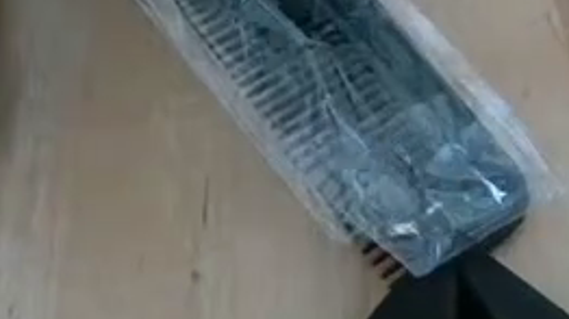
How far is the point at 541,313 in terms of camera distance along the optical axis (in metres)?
0.079

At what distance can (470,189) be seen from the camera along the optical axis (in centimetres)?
10.6

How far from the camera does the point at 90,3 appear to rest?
0.150 m

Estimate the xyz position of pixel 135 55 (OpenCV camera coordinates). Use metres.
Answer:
(-0.028, -0.020, 0.141)

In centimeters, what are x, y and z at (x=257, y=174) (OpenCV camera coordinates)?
(-0.4, 0.3, 12.3)

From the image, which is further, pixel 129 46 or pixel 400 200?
pixel 129 46

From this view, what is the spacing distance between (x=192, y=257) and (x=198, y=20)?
42 millimetres

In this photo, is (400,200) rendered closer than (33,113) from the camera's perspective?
Yes

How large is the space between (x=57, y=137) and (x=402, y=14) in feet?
0.222

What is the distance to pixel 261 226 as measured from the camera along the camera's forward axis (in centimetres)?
11.7

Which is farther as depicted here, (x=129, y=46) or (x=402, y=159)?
(x=129, y=46)

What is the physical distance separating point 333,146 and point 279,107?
0.48 inches

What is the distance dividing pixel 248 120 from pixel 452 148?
35 mm

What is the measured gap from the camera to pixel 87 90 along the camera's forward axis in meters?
0.139

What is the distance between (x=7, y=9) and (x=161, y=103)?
0.045 m

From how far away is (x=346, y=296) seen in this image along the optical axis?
0.108 metres

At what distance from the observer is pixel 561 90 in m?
0.122

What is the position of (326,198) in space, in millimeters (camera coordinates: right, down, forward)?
(7, 6, 109)

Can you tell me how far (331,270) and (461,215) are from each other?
22 millimetres

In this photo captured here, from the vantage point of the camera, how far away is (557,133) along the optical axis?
118 millimetres

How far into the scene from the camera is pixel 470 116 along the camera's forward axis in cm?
11.3
